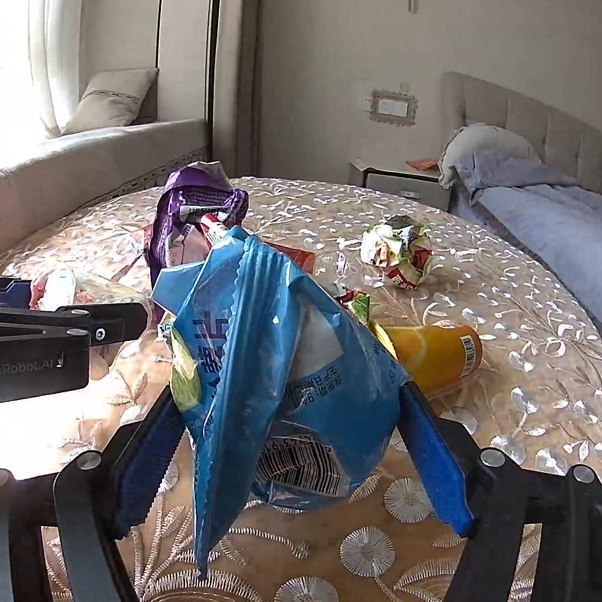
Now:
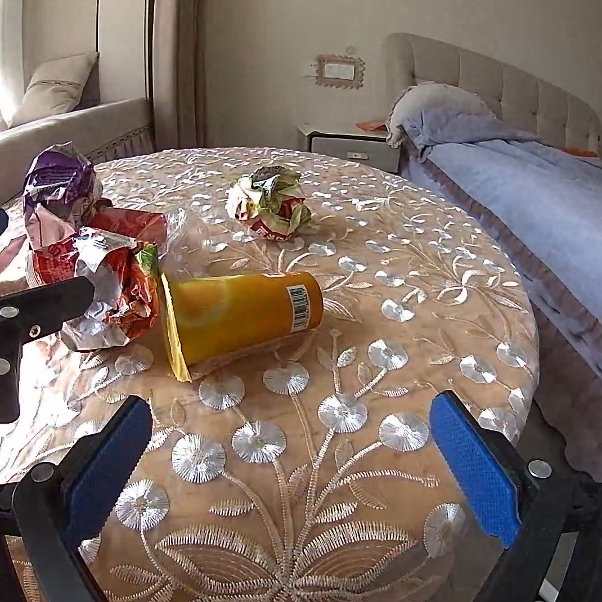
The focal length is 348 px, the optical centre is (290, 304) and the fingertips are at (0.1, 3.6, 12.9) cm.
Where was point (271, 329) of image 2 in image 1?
[449, 375]
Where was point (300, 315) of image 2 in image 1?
[468, 363]
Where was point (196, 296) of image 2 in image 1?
[404, 344]
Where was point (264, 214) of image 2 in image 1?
[403, 263]
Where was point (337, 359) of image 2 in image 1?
[490, 405]
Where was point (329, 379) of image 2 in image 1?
[489, 423]
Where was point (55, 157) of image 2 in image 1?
[199, 176]
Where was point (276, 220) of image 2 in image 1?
[412, 270]
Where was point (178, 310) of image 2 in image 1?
[398, 356]
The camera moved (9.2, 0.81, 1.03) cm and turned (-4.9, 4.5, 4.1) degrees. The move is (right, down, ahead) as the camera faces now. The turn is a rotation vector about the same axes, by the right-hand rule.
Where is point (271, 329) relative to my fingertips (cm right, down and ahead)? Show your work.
Same point in image 1: (449, 375)
Lens distortion: too large to triangulate
Depth by eye ≈ 18.4 cm
Right of the camera = (x - centre x) × depth / focal length = (271 - 290) × 18.4 / 348 = -1.0 cm
Down from the camera = (y - centre y) × depth / focal length = (329 - 304) × 18.4 / 348 = 1.3 cm
Offset = (right, down, depth) - fingertips = (-1.0, 1.3, 18.4) - (0.1, 3.6, 12.9) = (-1.1, -2.3, 5.5) cm
Between the fingers? no
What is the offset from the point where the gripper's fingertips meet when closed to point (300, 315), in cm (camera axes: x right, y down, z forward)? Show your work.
Same point in image 1: (468, 363)
Lens distortion: too large to triangulate
Depth by eye ≈ 19.1 cm
Right of the camera = (x - centre x) × depth / focal length = (300 - 290) × 19.1 / 348 = 0.5 cm
Down from the camera = (y - centre y) × depth / focal length = (315 - 304) × 19.1 / 348 = 0.6 cm
Offset = (right, down, depth) - fingertips = (0.5, 0.6, 19.1) - (0.1, 3.6, 12.9) = (0.4, -3.0, 6.2) cm
Between the fingers? no
